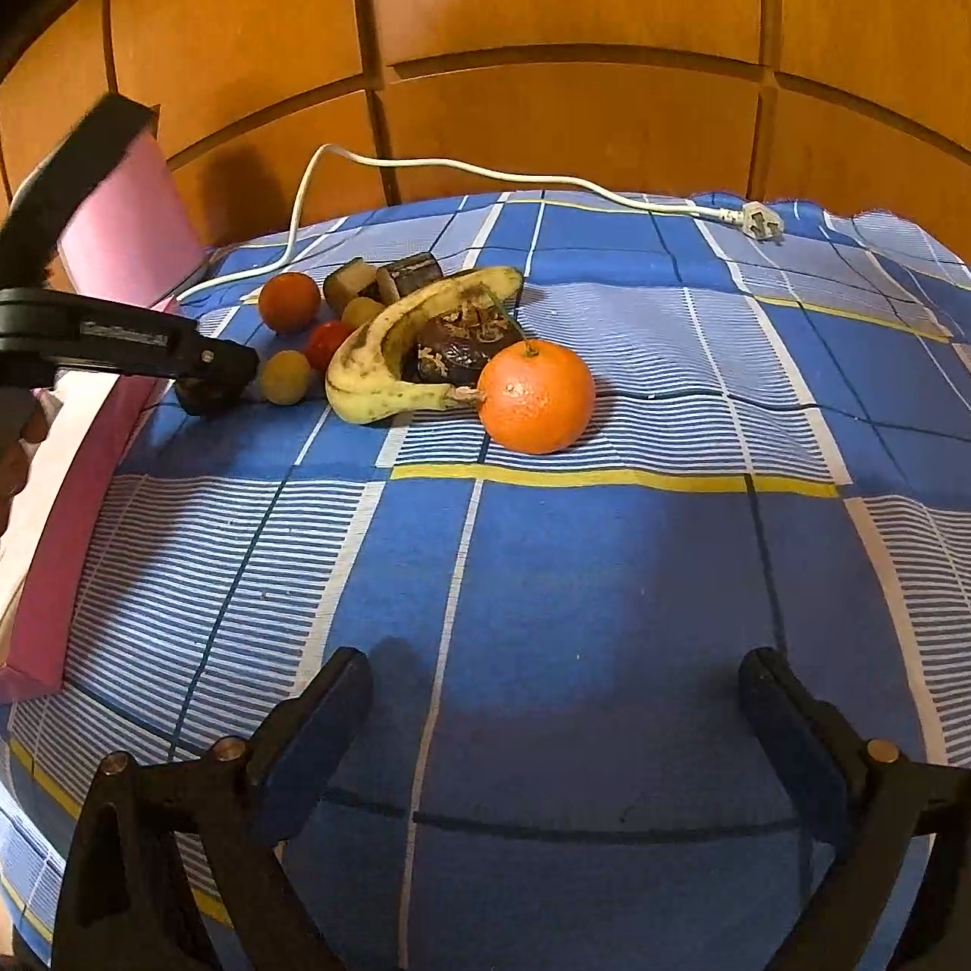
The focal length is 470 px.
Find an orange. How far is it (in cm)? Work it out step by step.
Pixel: (536, 387)
Endpoints: (536, 339), (536, 453)
Span in pixels = 453 - 339 = 114 px
Real span ≈ 3.8 cm
Distance from the camera = focal length * real span / span in pixels = 470 * 3.8 / 114 = 15.7 cm
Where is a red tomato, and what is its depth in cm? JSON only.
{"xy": [330, 336], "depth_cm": 18.8}
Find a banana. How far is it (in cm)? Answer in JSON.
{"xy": [364, 383], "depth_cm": 15.6}
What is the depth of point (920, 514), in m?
0.140
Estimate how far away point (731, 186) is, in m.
0.368
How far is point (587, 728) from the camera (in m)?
0.103
